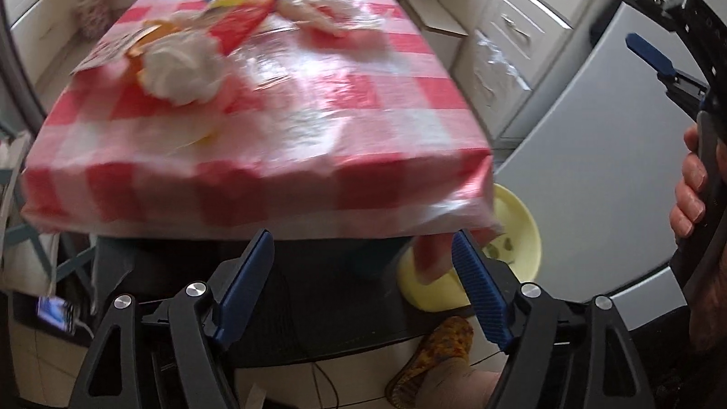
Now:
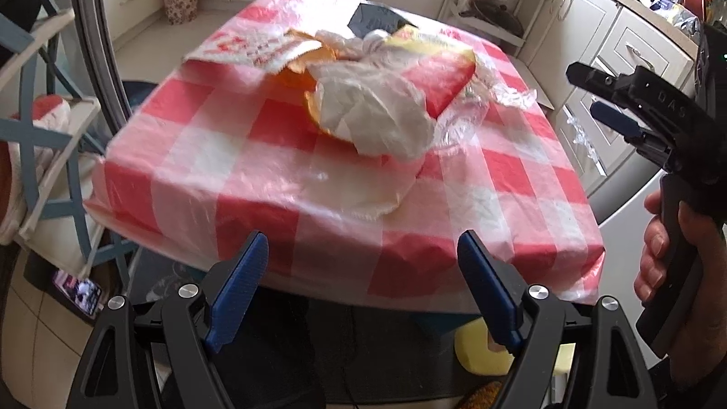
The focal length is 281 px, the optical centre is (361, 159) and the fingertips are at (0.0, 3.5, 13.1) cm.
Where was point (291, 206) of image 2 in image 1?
[130, 160]
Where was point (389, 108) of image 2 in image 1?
[191, 60]
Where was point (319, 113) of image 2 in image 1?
[145, 82]
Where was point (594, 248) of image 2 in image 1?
[471, 152]
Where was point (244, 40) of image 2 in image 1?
[111, 42]
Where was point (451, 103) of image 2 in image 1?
[252, 39]
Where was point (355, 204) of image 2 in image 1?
[177, 148]
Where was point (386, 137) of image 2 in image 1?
[188, 85]
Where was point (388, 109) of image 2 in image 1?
[190, 62]
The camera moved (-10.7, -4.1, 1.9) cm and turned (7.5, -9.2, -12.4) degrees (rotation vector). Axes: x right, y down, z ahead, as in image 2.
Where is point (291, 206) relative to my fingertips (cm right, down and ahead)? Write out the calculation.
Same point in image 1: (130, 160)
Lens distortion: too large to triangulate
Depth ≈ 17.3 cm
Right of the camera = (x − centre x) × depth ÷ focal length = (291 − 361) × 17.3 ÷ 281 = -4.3 cm
Down from the camera = (y − centre y) × depth ÷ focal length = (206 − 159) × 17.3 ÷ 281 = 2.9 cm
From the fingertips = (right, down, depth) − fingertips = (-4.3, 2.9, 17.3) − (0.0, 3.5, 13.1) = (-4.3, -0.6, 4.2) cm
If I closed now, would that point be between the fingertips? no
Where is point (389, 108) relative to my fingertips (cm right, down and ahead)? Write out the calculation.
Same point in image 1: (191, 60)
Lens distortion: too large to triangulate
Depth ≈ 19.3 cm
Right of the camera = (x − centre x) × depth ÷ focal length = (389 − 361) × 19.3 ÷ 281 = 1.9 cm
Down from the camera = (y − centre y) × depth ÷ focal length = (108 − 159) × 19.3 ÷ 281 = -3.5 cm
From the fingertips = (right, down, depth) − fingertips = (1.9, -3.5, 19.3) − (0.0, 3.5, 13.1) = (1.9, -7.0, 6.2) cm
If I closed now, would that point be between the fingertips? no
